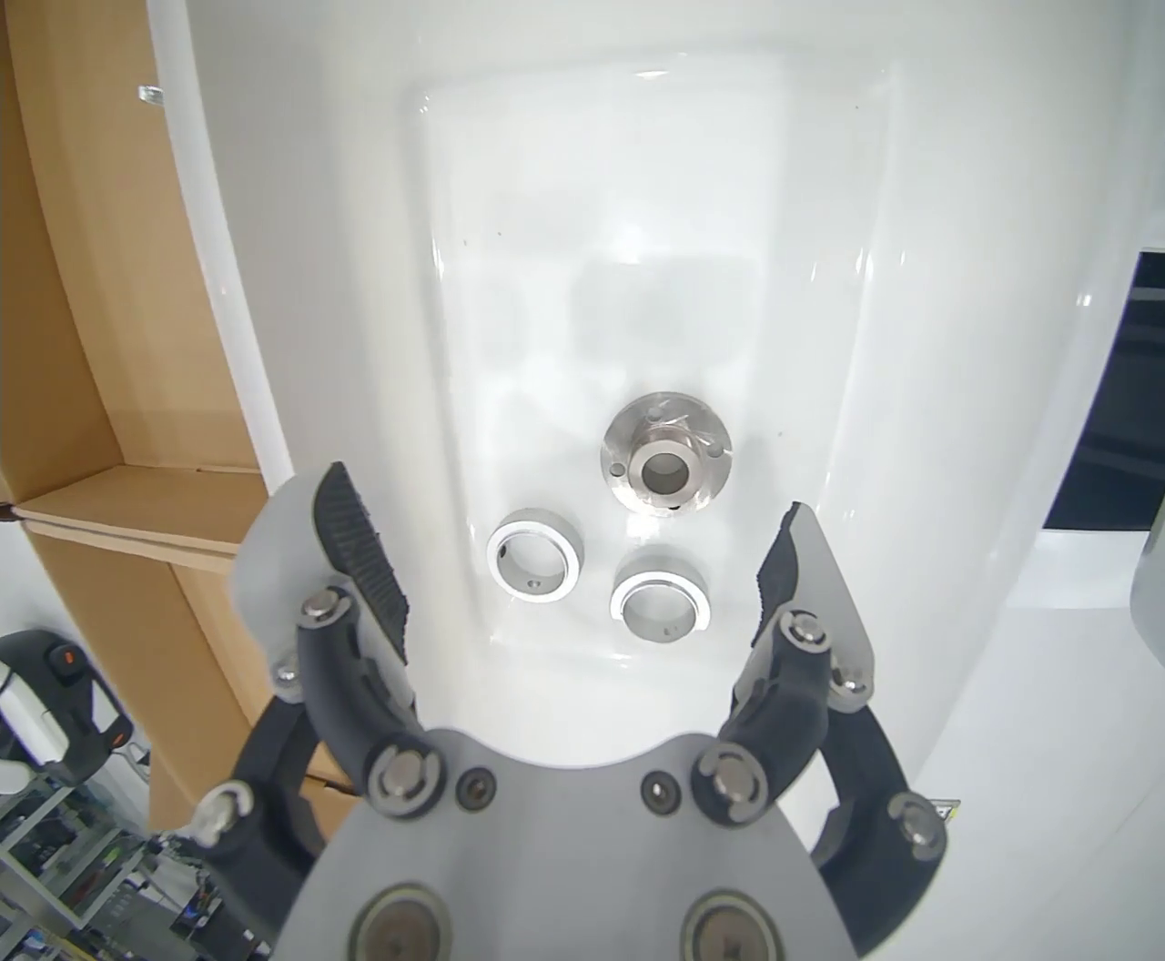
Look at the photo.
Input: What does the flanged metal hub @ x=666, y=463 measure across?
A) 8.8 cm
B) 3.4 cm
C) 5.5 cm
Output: C
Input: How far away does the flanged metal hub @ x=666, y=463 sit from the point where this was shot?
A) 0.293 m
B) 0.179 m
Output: B
